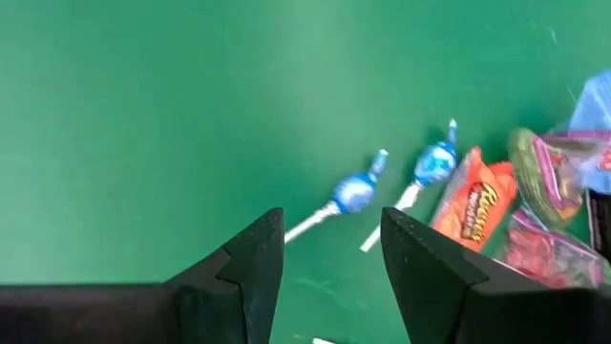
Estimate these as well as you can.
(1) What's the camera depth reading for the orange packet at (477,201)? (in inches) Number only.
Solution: 6.8
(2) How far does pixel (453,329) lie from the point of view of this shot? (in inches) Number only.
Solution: 2.6
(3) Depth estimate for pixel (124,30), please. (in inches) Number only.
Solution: 7.2
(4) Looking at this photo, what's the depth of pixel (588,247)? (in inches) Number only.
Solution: 7.3
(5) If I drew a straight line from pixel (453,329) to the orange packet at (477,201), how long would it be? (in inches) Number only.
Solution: 5.0
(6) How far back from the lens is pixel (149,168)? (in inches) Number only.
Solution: 7.2
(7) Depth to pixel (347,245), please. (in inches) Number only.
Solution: 7.4
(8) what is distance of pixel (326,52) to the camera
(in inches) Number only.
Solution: 7.4
